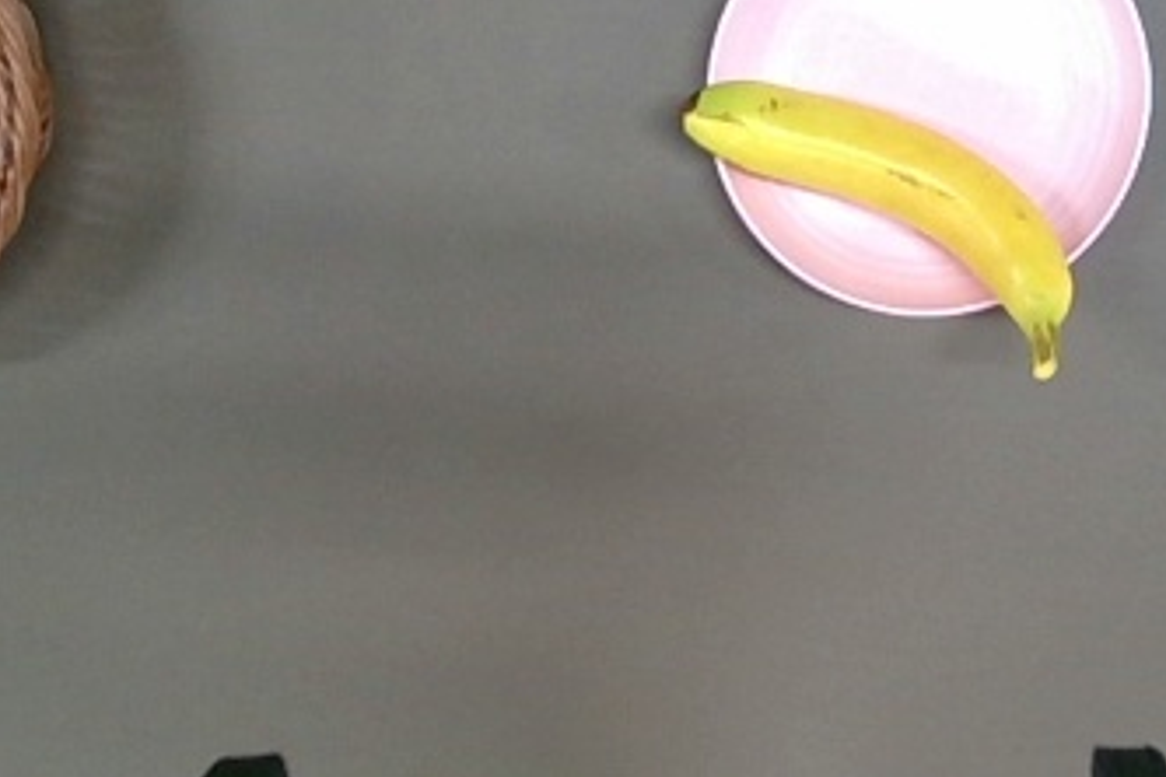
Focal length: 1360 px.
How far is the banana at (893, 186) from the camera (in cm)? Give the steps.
Actual size ≈ 17.3 cm
Opposite edges: (738, 80), (1070, 308)
Size in pixels = sqrt((1070 - 738)^2 + (308 - 80)^2) = 403 px
Distance = focal length * actual size / size in pixels = 1360 * 17.3 / 403 = 58.4 cm
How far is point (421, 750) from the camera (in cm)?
69.2
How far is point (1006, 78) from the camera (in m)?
0.62
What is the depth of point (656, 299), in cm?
64.7
